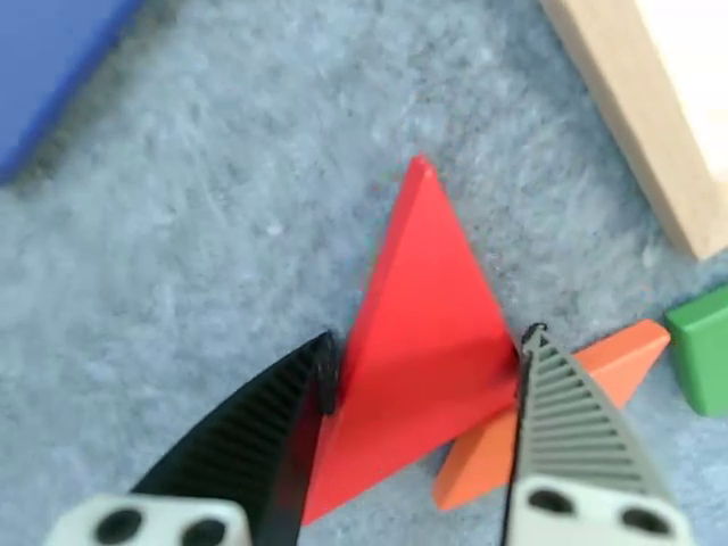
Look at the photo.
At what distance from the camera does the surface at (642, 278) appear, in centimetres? Somewhere near 12.2 cm.
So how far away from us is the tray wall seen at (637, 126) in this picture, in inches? Looks like 3.7 in.
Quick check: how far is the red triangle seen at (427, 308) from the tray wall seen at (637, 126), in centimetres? approx 5.2 cm
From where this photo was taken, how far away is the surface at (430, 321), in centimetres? About 11.0 cm.
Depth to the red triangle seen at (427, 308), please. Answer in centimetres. Its depth is about 10.8 cm.
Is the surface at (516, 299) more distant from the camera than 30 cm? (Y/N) N.
